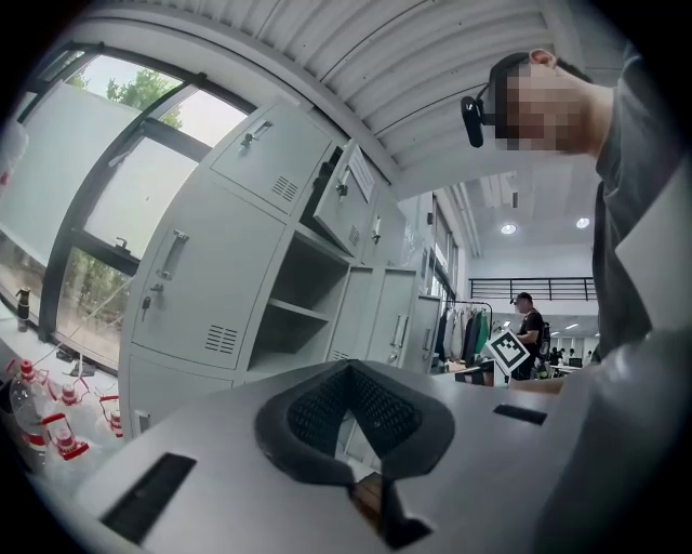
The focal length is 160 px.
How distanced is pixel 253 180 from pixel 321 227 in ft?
0.85

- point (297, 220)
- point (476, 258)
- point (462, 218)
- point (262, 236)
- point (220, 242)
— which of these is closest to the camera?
point (220, 242)

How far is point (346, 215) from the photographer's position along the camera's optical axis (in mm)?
560

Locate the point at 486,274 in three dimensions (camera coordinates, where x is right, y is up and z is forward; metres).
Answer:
(5.123, 0.097, 4.820)

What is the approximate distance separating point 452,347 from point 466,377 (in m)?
2.06

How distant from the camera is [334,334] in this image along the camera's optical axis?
1.876 ft

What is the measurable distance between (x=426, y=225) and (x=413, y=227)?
4.827 feet

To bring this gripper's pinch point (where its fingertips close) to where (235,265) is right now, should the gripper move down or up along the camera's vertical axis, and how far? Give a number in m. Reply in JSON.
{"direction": "up", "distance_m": 0.082}

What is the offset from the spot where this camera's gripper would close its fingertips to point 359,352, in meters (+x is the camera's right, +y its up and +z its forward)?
(0.041, -0.185, 0.381)

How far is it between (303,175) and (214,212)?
30.7cm

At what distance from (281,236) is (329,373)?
1.428 feet

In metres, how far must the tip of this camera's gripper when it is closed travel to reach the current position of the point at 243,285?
0.37

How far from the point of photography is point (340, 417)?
88mm

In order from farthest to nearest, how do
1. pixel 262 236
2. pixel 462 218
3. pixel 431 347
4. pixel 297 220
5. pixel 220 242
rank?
pixel 462 218 → pixel 431 347 → pixel 297 220 → pixel 262 236 → pixel 220 242

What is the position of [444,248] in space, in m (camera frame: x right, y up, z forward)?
(3.008, 0.856, 4.393)

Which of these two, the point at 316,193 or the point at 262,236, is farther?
the point at 316,193

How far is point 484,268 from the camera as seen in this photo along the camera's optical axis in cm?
488.7

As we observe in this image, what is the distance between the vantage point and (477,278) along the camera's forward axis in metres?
5.00

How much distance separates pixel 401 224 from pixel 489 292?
6133 mm

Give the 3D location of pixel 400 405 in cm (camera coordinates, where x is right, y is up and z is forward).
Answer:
(2.6, -5.9, 6.1)

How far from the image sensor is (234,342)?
0.35 metres

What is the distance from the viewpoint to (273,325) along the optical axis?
0.76m

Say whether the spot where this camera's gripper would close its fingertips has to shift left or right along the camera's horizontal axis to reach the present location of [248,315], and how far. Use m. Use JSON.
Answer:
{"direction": "left", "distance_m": 0.253}

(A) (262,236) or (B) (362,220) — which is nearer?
(A) (262,236)

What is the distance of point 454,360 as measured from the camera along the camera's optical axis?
1707 millimetres

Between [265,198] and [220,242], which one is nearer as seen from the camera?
[220,242]

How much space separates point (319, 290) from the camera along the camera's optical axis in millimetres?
737
